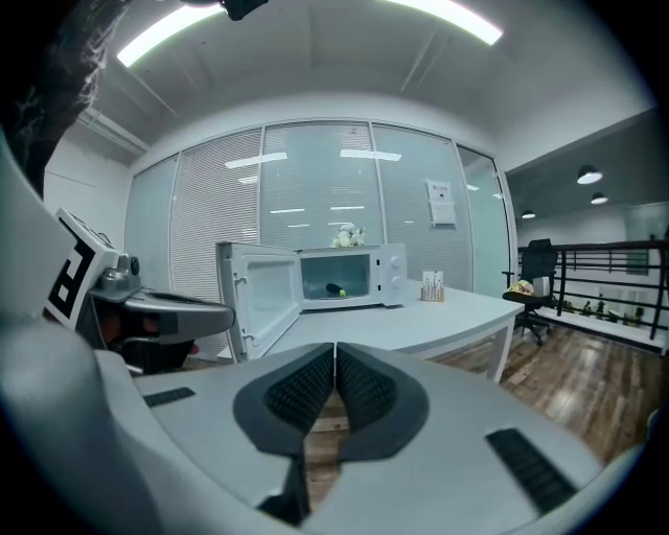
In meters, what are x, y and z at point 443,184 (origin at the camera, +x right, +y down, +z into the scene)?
(1.137, -0.842, 1.348)

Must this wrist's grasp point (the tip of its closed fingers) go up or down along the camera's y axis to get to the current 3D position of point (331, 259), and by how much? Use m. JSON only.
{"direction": "up", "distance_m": 0.083}

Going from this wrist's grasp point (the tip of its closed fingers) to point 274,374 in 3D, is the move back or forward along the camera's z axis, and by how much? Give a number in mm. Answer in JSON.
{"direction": "back", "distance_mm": 46}

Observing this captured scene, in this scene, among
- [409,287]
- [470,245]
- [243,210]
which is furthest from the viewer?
[470,245]

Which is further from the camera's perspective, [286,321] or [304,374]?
[286,321]

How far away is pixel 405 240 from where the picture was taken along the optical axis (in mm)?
1343

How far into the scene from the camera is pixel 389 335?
38.1 cm

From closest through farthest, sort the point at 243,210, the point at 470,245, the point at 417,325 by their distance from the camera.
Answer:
the point at 417,325, the point at 243,210, the point at 470,245

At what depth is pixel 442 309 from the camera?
50.2 cm

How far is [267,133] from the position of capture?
4.002ft

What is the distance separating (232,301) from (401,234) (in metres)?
1.386

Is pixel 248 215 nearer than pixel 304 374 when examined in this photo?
No

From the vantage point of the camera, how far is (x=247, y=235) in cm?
124.7

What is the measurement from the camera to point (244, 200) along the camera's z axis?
1.236 meters

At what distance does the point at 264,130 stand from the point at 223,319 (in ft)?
6.114

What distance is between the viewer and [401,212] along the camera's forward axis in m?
1.330

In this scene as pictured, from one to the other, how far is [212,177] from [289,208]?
2.984 ft

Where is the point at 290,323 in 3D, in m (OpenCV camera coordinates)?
(-0.142, 0.186, 0.474)

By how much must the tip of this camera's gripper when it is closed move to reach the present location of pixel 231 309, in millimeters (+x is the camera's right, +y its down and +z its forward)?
(-104, -5, 42)

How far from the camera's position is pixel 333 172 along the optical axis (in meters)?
1.278

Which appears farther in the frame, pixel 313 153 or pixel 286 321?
pixel 313 153

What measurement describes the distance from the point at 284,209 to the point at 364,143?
0.995 metres

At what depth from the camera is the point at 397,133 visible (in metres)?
1.302

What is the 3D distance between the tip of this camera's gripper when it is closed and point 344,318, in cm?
45.7

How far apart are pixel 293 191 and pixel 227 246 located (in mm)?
1189

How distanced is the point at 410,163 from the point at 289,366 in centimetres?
181.3

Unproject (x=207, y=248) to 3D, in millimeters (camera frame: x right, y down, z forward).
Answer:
(-1179, -156, 1227)
